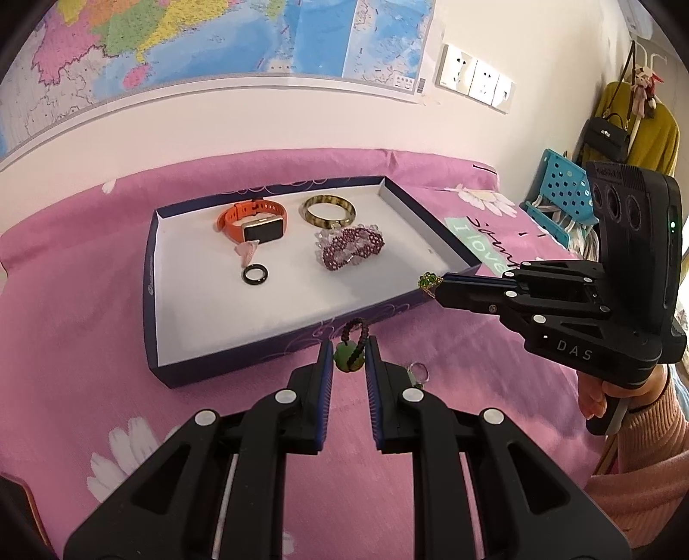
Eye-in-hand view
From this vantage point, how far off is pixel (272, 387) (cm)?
16.0
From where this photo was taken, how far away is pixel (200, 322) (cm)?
18.0
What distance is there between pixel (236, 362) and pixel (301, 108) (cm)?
32.9
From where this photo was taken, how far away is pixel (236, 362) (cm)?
15.4
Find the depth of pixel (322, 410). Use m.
0.077
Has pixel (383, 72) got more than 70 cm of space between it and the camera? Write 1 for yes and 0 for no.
0
